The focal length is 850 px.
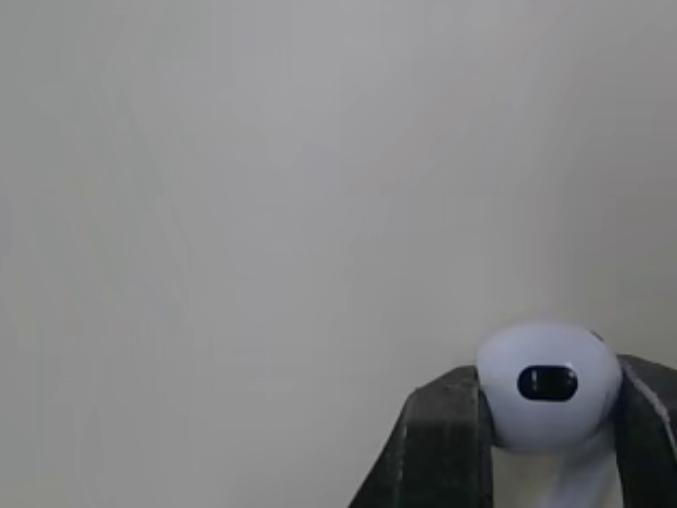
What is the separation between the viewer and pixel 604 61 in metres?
0.099

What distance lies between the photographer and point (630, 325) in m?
0.097

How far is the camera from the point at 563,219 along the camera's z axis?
0.100 metres

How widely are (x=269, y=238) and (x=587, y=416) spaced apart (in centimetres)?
4.5

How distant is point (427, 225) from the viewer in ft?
0.338

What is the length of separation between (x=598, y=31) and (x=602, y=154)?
1.5cm

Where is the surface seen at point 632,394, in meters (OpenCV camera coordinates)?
(0.031, 0.015, 0.085)

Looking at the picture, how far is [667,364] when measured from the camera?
0.096 metres

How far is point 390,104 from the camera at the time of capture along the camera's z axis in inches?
4.10

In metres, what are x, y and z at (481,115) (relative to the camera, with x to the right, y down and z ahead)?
(0.017, -0.017, 0.102)

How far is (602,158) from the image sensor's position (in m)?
0.099

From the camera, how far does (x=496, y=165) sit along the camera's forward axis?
10.1 cm

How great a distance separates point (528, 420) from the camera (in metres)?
0.088

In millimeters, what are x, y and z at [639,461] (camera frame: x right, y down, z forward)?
(30, 21, 79)

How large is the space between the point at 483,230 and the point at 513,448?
1.05 inches
